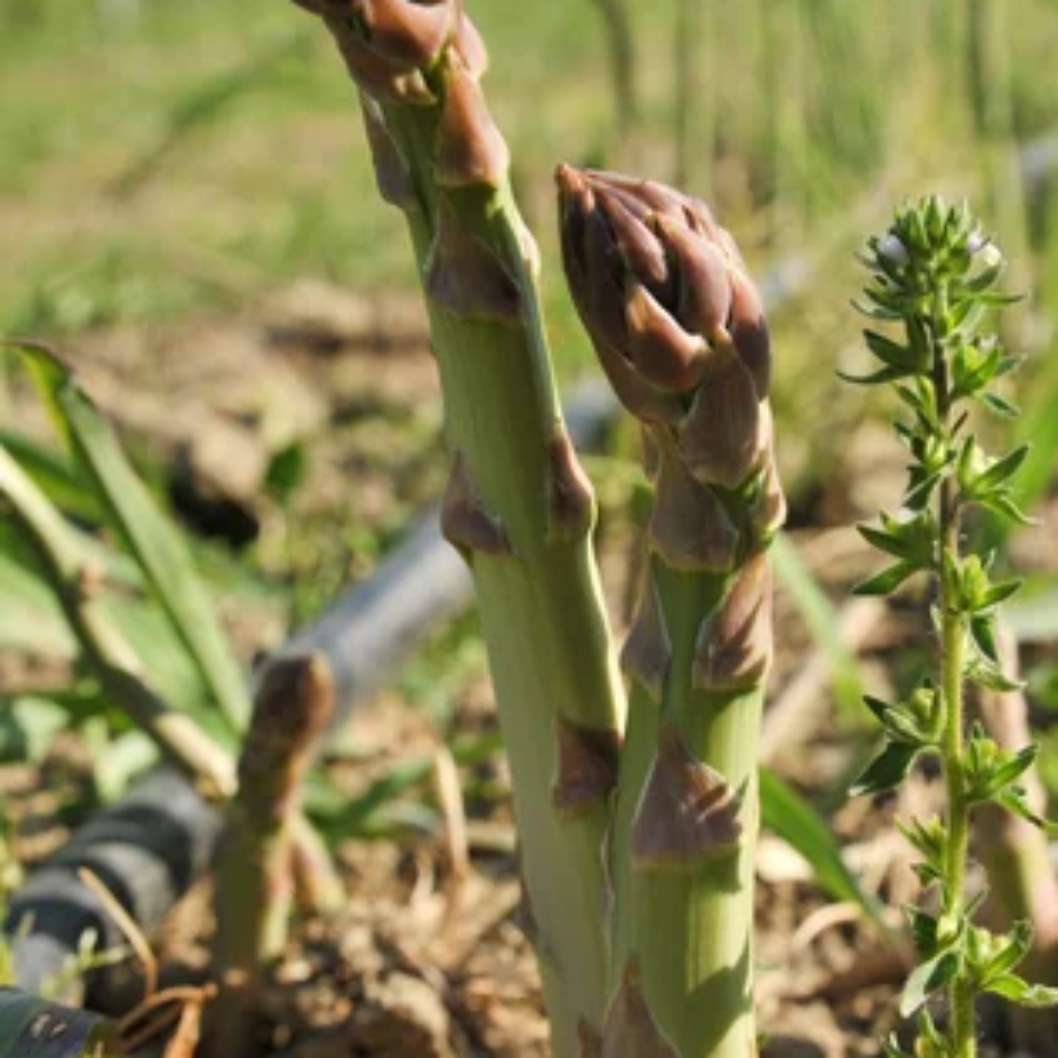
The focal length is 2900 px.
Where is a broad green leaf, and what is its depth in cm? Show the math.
Location: (142, 532)
Endpoints: (35, 344), (246, 717)
Apparent span = sqrt((246 - 35)^2 + (717 - 344)^2) = 429 px
Real span: about 7.3 cm
Distance from the camera = focal length * real span / apparent span = 2900 * 7.3 / 429 = 49.3 cm
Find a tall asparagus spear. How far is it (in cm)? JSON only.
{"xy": [492, 398], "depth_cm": 33.2}
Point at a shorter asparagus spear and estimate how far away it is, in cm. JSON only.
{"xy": [690, 854], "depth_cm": 32.1}
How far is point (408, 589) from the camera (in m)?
0.61
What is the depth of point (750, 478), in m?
0.31
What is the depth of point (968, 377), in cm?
30.6
